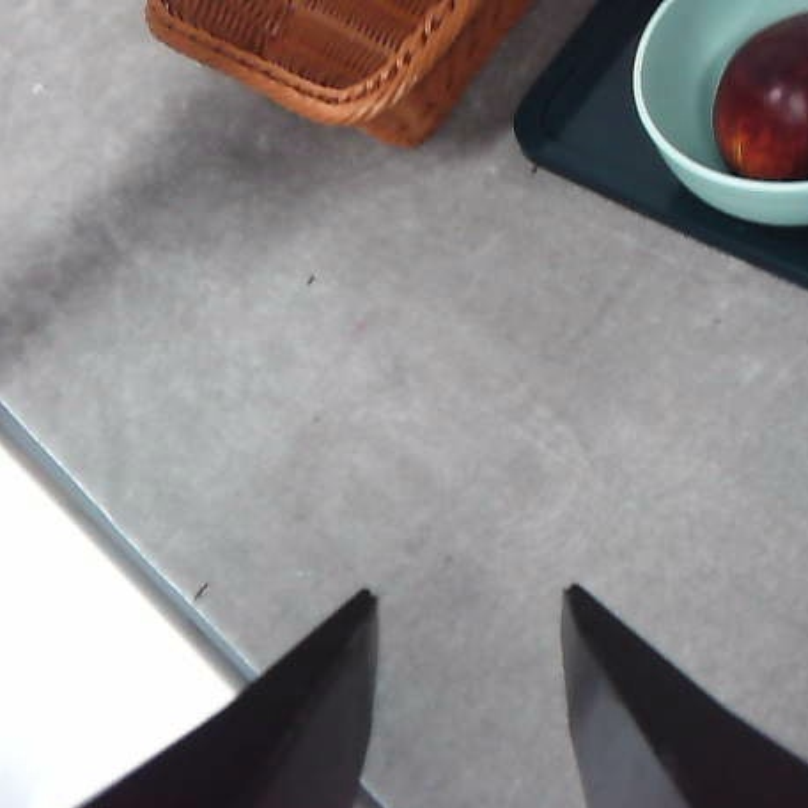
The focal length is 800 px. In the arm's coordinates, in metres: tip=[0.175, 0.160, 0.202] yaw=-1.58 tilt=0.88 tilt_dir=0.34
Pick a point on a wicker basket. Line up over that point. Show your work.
Wicker basket: at (337, 55)
Spot straight below the gripper: (663, 721)
Offset right in the image ≈ -0.136 m
Offset up in the image ≈ 0.341 m
Image right, in the arm's axes = (cos(yaw), sin(yaw)) = (cos(-1.58), sin(-1.58)) = (-0.009, -1.000)
Image up, in the arm's axes = (-sin(yaw), cos(yaw)) = (1.000, -0.009)
Move = offset right × image right + offset up × image up = -0.136 × (-0.009, -1.000) + 0.341 × (1.000, -0.009) = (0.342, 0.133) m
Goal = tip + move = (0.175, 0.160) + (0.342, 0.133) = (0.517, 0.293) m
Length of the move = √(0.342² + 0.133²) = 0.367 m
Lined up to begin with (within 0.02 m)? 0.367 ≥ 0.02, so no
